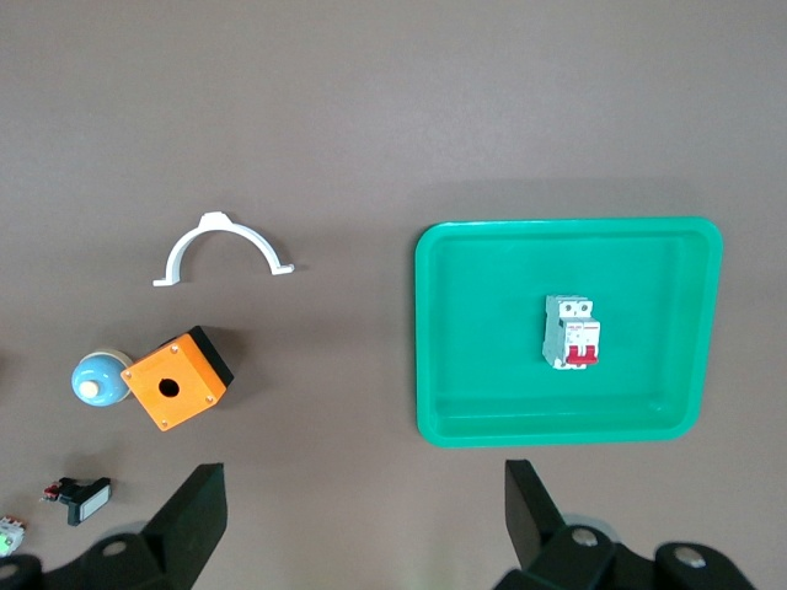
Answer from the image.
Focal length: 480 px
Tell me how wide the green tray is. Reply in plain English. I'd put it at 33.4 centimetres.
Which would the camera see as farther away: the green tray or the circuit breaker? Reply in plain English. The green tray.
